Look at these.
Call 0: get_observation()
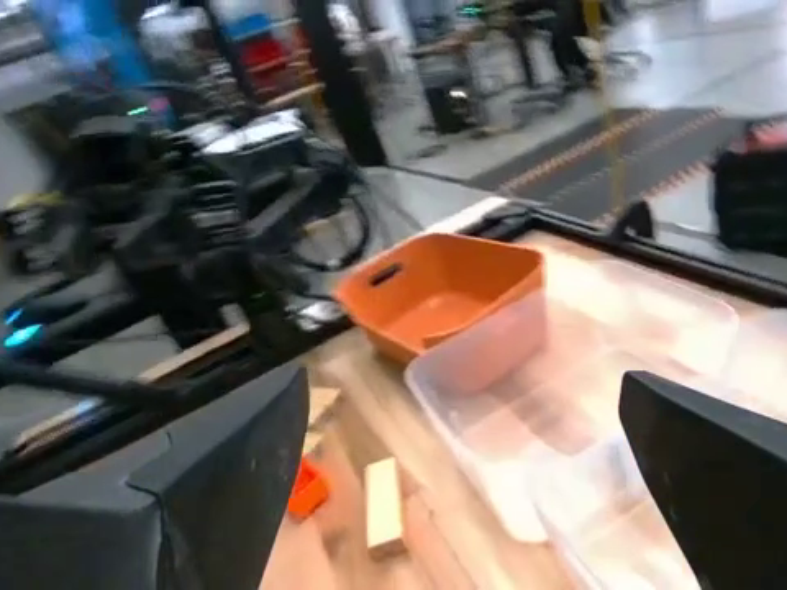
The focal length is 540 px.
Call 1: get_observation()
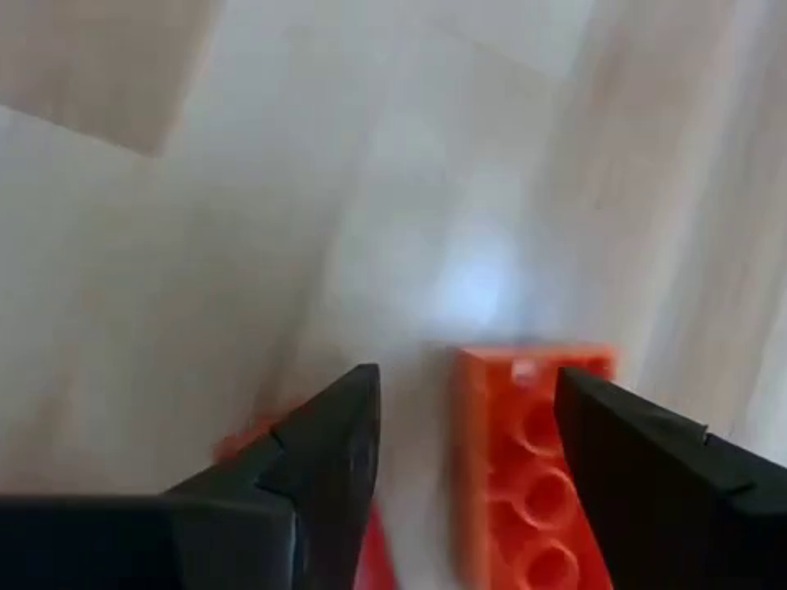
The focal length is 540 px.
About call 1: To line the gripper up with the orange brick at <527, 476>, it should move 1 cm right and 2 cm down.
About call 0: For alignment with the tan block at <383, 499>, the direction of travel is left.
